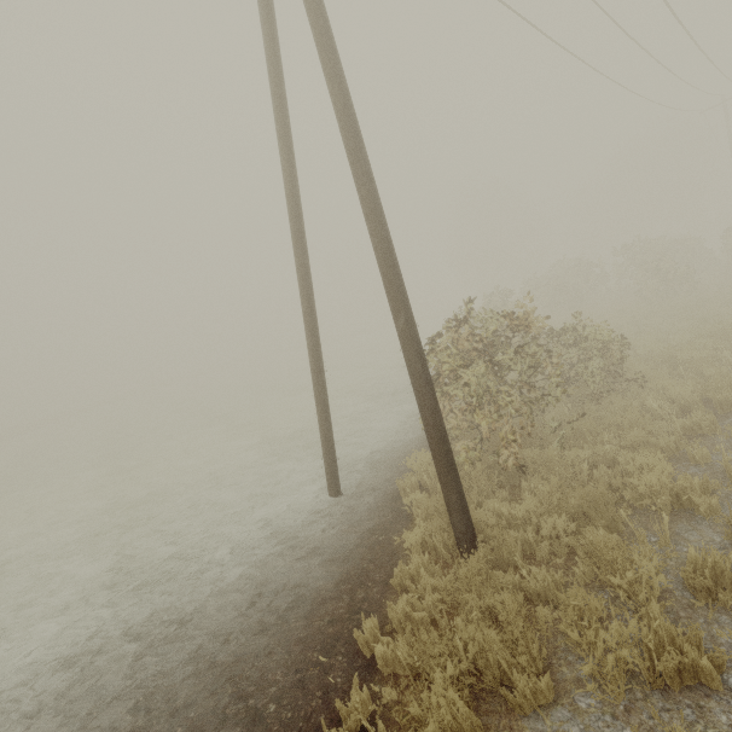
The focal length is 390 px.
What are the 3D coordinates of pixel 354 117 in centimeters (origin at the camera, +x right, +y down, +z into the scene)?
(-14, -303, 471)

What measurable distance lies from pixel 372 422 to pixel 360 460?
3.35 metres

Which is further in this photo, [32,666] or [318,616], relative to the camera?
[32,666]

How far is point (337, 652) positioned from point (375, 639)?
47 cm

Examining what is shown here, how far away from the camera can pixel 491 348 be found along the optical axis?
7617mm

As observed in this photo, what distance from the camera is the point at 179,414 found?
103ft

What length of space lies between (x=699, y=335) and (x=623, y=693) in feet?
38.3

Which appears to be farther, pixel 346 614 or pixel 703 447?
pixel 703 447

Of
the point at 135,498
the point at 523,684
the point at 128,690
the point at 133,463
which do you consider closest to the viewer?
the point at 523,684

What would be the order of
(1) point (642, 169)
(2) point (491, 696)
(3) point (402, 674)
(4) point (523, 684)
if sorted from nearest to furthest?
(4) point (523, 684) → (2) point (491, 696) → (3) point (402, 674) → (1) point (642, 169)

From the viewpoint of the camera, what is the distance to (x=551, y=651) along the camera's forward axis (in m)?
3.67

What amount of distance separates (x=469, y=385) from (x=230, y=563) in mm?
5286

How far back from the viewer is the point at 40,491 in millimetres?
16857

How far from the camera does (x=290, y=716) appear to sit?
3810mm

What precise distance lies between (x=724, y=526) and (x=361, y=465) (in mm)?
6759

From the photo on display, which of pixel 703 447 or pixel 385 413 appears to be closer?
pixel 703 447

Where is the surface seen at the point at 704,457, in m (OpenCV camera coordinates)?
(5.04, 1.36, 5.81)

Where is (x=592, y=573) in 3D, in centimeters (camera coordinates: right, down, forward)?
(255, 233, 439)

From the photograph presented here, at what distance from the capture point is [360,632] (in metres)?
4.22

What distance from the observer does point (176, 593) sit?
644cm

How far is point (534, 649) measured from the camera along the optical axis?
340cm
